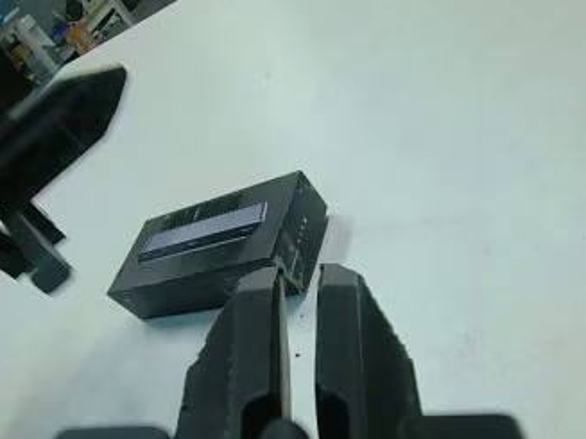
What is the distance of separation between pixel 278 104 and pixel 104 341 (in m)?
0.201

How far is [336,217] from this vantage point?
0.261 meters

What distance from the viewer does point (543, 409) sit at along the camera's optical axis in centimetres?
14.3

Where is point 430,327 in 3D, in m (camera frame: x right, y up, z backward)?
(0.049, -0.038, -0.184)

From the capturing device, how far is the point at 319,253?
24.9cm

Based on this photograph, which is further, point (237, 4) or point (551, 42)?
point (237, 4)

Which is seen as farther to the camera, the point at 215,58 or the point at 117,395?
the point at 215,58

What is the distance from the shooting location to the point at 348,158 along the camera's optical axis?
11.49 inches

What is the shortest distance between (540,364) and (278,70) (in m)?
0.334

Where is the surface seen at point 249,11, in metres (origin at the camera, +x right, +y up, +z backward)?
(-0.045, 0.214, -0.596)

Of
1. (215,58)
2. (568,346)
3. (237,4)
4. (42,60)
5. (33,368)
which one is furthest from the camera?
(42,60)

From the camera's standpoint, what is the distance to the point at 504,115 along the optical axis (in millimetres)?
245

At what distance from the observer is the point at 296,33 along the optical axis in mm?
471

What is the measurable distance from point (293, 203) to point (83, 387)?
15.4 centimetres

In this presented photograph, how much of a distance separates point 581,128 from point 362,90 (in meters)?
0.148

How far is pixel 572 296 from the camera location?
0.536ft

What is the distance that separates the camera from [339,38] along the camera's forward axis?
41.2 cm

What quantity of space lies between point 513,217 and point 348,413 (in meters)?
0.147

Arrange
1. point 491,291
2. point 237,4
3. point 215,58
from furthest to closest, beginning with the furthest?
point 237,4 → point 215,58 → point 491,291

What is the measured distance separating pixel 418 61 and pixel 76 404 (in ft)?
0.885

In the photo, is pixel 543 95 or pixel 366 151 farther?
pixel 366 151

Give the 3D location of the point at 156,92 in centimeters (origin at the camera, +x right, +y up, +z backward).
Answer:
(-14.4, 13.2, -59.3)

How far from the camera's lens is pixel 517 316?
169 millimetres
